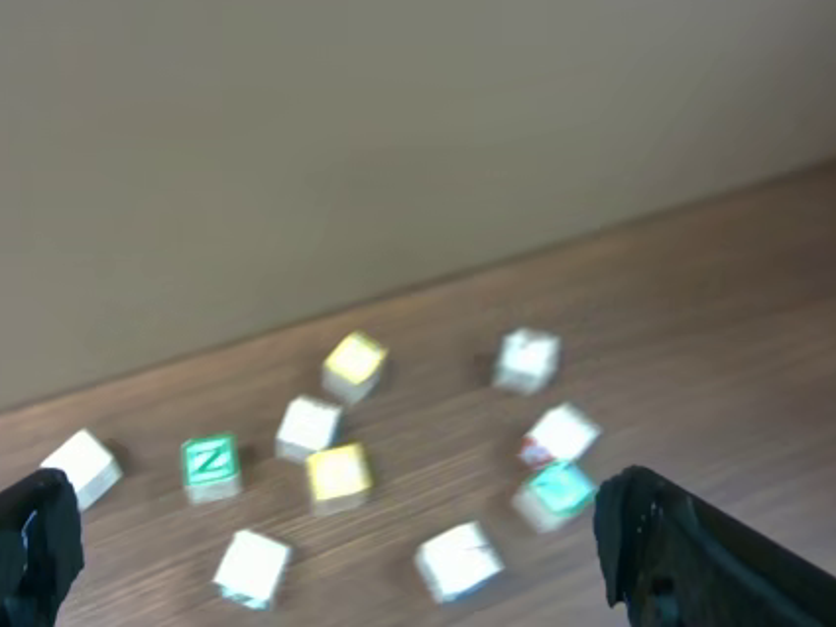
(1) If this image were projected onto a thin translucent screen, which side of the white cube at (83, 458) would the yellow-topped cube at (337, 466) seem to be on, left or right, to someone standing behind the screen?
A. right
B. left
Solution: B
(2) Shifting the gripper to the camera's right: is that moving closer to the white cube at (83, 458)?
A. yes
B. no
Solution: B
